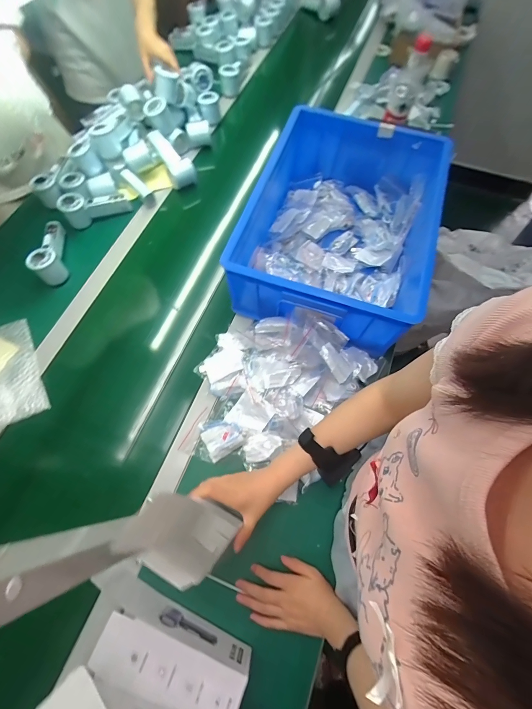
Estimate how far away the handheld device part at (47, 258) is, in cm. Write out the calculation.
Edge pixels: (52, 221), (52, 287)
Physical size ≈ 14.9 cm
Size in the image = 287 − 221 = 66 px
Focal length ≈ 310 px
Distance from the camera = focal length × physical size ÷ size in the image = 310 × 14.9 ÷ 66 = 70.0 cm
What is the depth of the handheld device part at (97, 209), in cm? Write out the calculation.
Edge pixels: (56, 205), (132, 210)
Physical size ≈ 18.4 cm
Size in the image = √((132 − 56)² + (210 − 205)²) = 76 px
Distance from the camera = focal length × physical size ÷ size in the image = 310 × 18.4 ÷ 76 = 75.1 cm
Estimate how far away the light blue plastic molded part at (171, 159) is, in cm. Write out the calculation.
Edge pixels: (155, 130), (187, 186)
Physical size ≈ 16.4 cm
Size in the image = √((187 − 155)² + (186 − 130)²) = 64 px
Distance from the camera = focal length × physical size ÷ size in the image = 310 × 16.4 ÷ 64 = 79.4 cm
